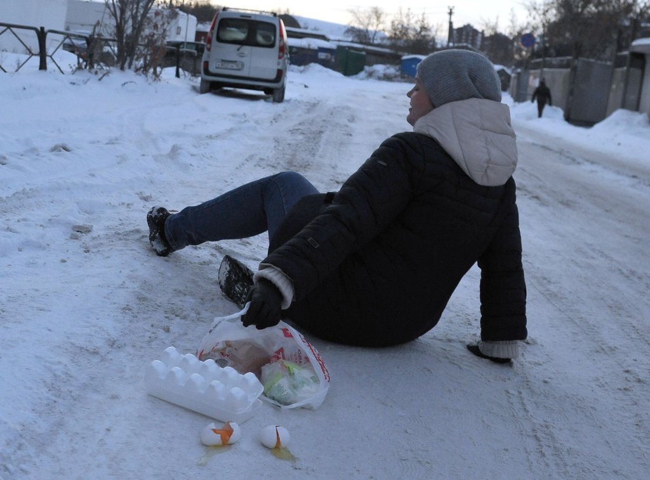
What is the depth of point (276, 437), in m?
2.221
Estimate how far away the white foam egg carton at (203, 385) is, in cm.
230.5
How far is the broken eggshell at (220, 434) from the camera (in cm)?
216.8
